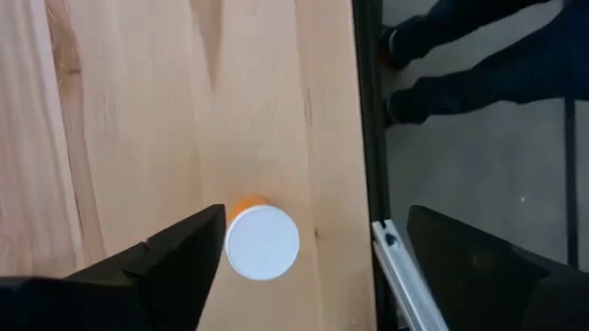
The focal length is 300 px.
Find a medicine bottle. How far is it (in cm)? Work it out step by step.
Position in the image: (261, 241)
Edges: (255, 280), (270, 202)
Apparent size = √((270 - 255)² + (280 - 202)²) = 79 px
Physical size ≈ 5.0 cm
Distance = focal length · physical size / apparent size = 300 · 5.0 / 79 = 19.0 cm
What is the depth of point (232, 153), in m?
0.25
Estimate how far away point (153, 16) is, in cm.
22.5
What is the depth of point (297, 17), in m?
0.26
